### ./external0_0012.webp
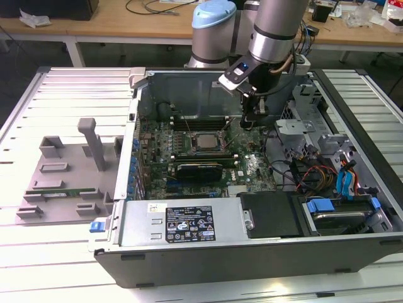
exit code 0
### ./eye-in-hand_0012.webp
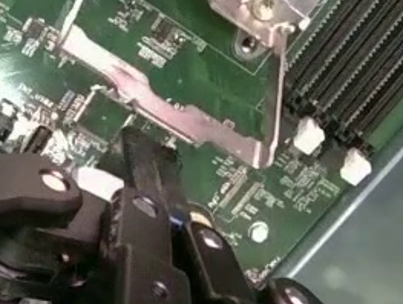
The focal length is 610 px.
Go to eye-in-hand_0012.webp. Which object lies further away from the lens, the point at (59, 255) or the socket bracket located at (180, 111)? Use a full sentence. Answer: Given the point at (59, 255) and the socket bracket located at (180, 111), the farther one from the lens is the socket bracket located at (180, 111).
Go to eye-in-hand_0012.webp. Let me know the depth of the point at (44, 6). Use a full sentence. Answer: In camera coordinates, the point at (44, 6) has a depth of 192 millimetres.
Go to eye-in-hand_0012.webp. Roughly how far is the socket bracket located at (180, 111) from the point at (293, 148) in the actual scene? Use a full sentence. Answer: Taking depth into account, the socket bracket located at (180, 111) and the point at (293, 148) are 44 millimetres apart.
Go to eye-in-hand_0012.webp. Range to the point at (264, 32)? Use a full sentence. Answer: The z-distance from the camera to the point at (264, 32) is 205 millimetres.
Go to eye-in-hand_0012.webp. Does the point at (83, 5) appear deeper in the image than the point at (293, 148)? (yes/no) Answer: No.
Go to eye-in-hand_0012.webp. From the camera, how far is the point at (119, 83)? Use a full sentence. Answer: The point at (119, 83) has a depth from the camera of 205 millimetres.
